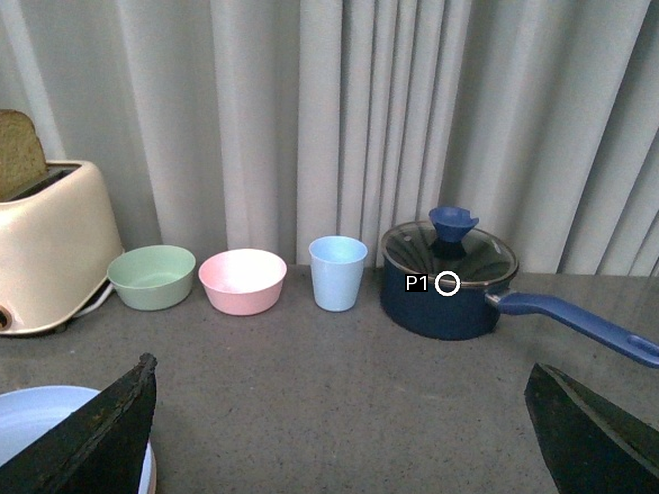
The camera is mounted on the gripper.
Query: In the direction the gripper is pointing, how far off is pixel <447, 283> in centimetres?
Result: About 35.4 cm
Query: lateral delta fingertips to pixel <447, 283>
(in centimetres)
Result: 15.4 cm to the right
